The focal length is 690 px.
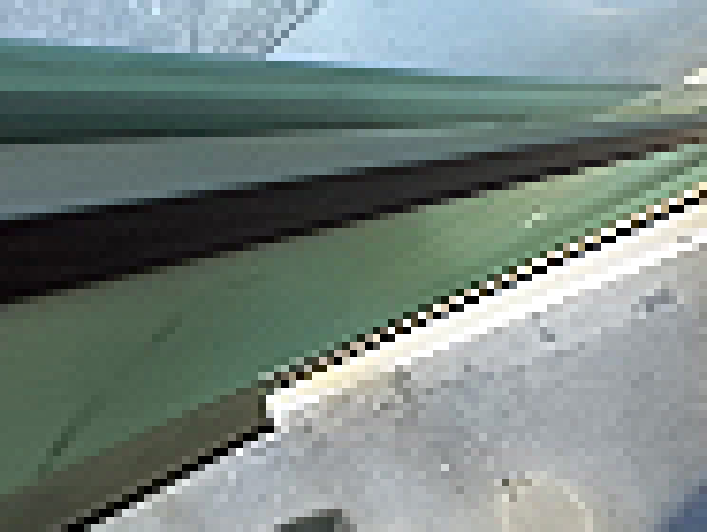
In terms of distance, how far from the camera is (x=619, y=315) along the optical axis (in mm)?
995

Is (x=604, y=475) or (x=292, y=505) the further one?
(x=292, y=505)

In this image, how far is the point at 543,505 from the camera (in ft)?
3.736

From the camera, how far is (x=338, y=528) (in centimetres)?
19.6

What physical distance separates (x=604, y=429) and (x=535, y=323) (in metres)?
0.199

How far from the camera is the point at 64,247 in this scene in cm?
16.1

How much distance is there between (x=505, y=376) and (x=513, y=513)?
25.2 centimetres

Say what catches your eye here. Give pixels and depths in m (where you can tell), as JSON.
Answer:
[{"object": "grey floor", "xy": [551, 475], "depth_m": 1.120}, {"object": "green door rail", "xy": [292, 307]}, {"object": "pale threshold strip", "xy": [581, 285]}]

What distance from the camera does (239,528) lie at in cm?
167.1

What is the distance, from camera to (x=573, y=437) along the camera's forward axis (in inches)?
42.54

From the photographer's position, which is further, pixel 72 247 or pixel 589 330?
pixel 589 330

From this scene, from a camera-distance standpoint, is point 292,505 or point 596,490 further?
point 292,505

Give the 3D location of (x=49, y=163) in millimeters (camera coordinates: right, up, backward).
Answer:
(-70, 24, -172)

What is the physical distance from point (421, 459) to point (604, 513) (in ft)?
1.171

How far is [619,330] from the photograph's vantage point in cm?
99.9

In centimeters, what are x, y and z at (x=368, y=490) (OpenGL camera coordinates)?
(3.4, -45.3, -139.4)

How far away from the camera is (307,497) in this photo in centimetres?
150.9

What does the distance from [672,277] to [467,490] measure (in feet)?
1.824
